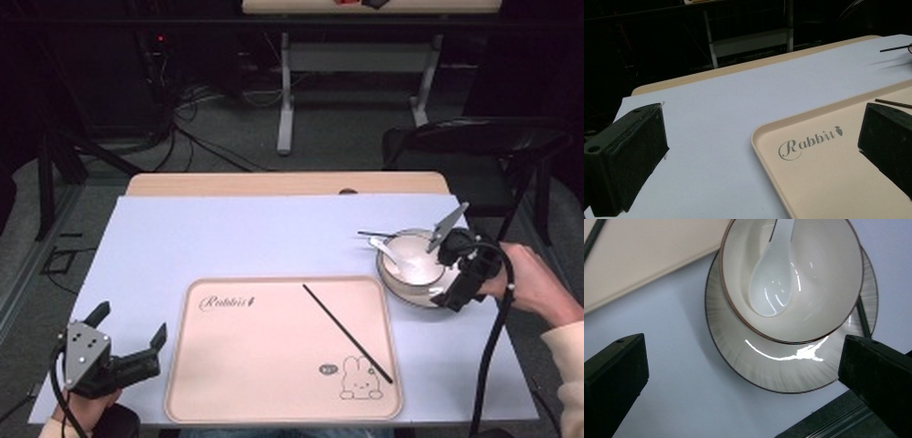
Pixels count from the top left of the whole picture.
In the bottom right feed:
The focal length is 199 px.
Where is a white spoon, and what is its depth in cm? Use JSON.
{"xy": [769, 287], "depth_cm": 18.6}
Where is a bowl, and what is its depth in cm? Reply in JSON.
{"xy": [793, 274], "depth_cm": 19.7}
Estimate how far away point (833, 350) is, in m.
0.22
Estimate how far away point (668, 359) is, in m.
0.21
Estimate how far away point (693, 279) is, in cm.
20.7
